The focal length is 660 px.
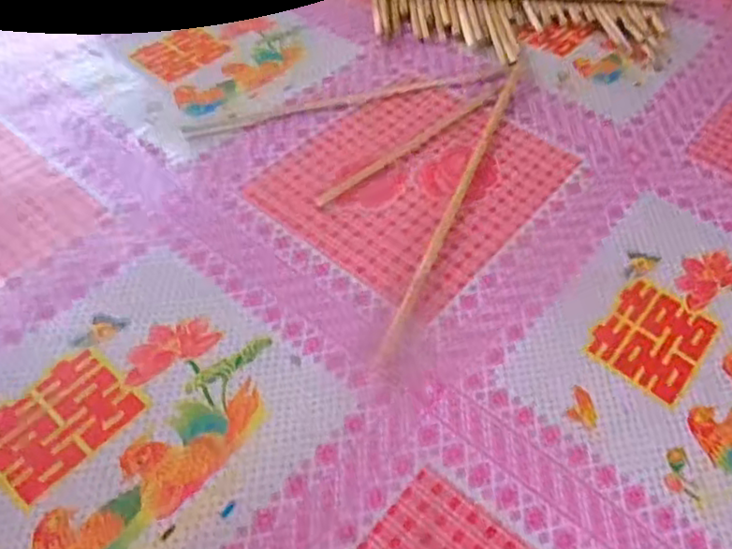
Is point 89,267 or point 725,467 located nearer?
point 725,467

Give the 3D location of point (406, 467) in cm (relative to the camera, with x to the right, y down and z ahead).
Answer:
(3.0, 14.2, 48.3)

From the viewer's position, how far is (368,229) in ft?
2.060

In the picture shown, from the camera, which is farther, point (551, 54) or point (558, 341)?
point (551, 54)

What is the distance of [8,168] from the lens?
658 millimetres

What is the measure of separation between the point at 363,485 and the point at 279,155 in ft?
1.176

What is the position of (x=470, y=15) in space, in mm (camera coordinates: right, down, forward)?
(140, -347, 883)

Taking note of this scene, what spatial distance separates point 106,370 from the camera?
52.0 cm

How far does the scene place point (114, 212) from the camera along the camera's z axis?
624 millimetres

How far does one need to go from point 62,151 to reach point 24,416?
0.988ft

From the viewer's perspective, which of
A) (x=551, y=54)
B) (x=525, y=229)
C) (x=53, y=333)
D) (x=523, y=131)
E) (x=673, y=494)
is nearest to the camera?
(x=673, y=494)

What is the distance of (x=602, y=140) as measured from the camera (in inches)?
28.77

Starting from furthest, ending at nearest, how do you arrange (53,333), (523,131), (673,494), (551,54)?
(551,54) → (523,131) → (53,333) → (673,494)

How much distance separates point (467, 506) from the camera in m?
0.469

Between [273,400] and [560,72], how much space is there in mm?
560

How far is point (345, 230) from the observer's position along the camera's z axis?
0.623 m

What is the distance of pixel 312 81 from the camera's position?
770 mm

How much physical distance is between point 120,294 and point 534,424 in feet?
1.180

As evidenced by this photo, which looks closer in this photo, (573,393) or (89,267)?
(573,393)

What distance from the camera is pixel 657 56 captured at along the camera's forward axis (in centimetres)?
85.3

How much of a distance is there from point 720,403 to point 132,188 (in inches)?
22.03

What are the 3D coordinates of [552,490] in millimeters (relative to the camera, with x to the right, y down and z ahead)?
(136, 157, 478)

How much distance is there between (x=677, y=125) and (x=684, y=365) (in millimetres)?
344
